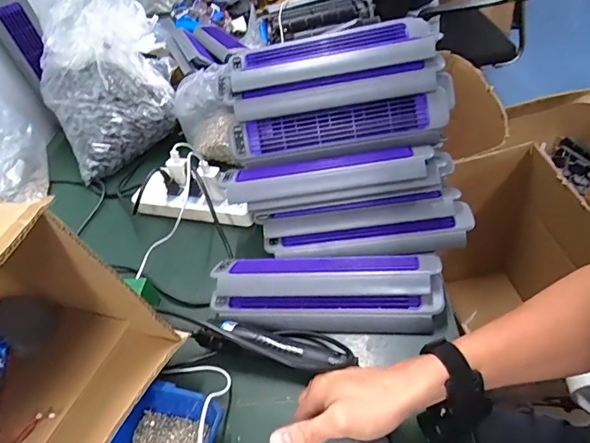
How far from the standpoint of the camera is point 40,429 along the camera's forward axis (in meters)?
0.477

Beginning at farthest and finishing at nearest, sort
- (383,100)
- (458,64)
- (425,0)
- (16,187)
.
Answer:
(425,0) → (458,64) → (16,187) → (383,100)

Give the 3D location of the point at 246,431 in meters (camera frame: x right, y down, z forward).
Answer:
(-0.054, 0.234, 0.477)

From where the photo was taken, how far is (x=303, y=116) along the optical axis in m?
0.593

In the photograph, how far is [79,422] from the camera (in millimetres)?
479

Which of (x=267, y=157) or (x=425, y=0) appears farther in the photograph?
(x=425, y=0)

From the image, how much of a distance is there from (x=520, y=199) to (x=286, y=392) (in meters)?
0.863

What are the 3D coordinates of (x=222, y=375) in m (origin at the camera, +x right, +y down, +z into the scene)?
(-0.089, 0.190, 0.529)

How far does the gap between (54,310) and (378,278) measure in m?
0.453

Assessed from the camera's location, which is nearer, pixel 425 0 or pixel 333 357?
pixel 333 357

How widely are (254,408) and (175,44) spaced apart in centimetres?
92.6

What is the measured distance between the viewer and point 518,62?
1.969 m

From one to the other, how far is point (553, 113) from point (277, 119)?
157.3cm

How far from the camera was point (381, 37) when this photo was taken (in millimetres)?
628

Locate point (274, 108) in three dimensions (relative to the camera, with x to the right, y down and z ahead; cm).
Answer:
(-2.7, -15.6, 59.0)

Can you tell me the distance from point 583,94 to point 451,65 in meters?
0.687

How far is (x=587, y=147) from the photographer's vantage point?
5.559 feet

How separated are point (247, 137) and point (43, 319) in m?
0.374

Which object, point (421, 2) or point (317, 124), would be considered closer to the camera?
point (317, 124)

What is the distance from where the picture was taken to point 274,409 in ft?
1.601

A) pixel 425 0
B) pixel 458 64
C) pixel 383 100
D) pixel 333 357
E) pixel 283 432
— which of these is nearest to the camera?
pixel 283 432

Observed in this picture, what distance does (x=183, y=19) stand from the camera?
1.254 meters

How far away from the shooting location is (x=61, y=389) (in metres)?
0.518
